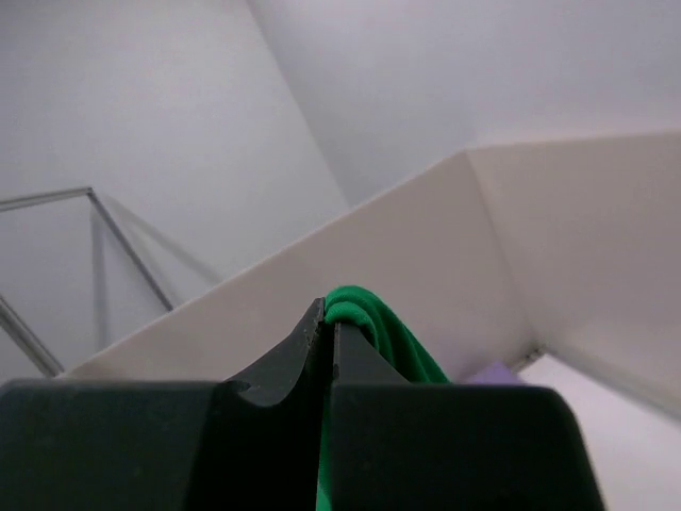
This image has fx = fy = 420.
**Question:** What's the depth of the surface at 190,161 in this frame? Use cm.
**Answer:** 186.3 cm.

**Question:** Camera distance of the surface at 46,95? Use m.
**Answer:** 1.674 m.

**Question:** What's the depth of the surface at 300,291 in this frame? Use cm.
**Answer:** 88.2 cm.

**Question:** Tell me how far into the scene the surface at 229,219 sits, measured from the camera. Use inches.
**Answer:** 77.3 in.

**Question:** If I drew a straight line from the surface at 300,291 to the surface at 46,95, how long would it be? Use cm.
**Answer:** 155.4 cm.

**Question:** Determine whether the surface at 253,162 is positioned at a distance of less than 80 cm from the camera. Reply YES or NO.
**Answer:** NO.

